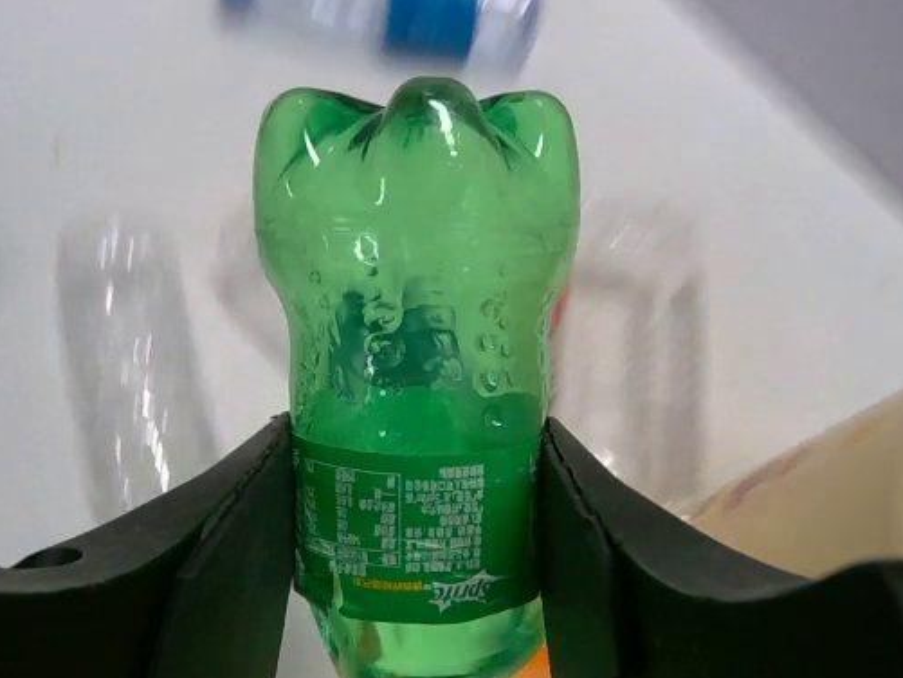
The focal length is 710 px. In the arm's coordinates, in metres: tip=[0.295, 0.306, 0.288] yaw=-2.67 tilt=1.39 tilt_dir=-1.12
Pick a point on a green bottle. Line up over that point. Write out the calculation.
Green bottle: pixel (417, 219)
Going straight down, the gripper lands at: (421, 433)
Offset right in the picture ≈ -0.006 m
Offset up in the picture ≈ 0.019 m
Picture right, in the arm's axes = (cos(yaw), sin(yaw)) = (cos(-2.67), sin(-2.67)) = (-0.891, -0.454)
Picture up, in the arm's axes = (-sin(yaw), cos(yaw)) = (0.454, -0.891)
Move = offset right × picture right + offset up × picture up = -0.006 × (-0.891, -0.454) + 0.019 × (0.454, -0.891) = (0.014, -0.014) m
New position = tip + move = (0.295, 0.306) + (0.014, -0.014) = (0.309, 0.292) m
Distance to move = √(0.014² + (-0.014)²) = 0.01980 m
Lined up before the move (within 0.02 m)? 0.01980 < 0.02, so yes
